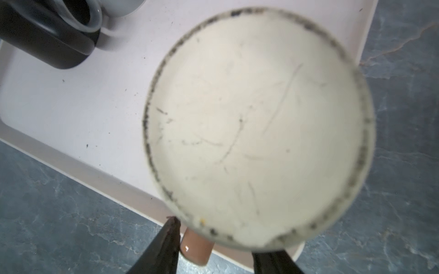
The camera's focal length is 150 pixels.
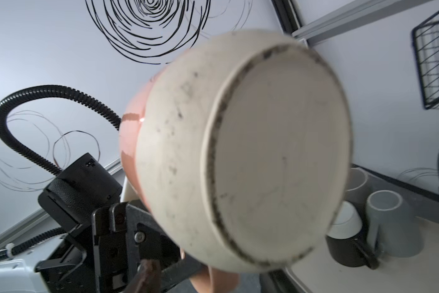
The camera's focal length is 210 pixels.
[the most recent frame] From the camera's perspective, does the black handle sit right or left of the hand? right
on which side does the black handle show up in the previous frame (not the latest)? left
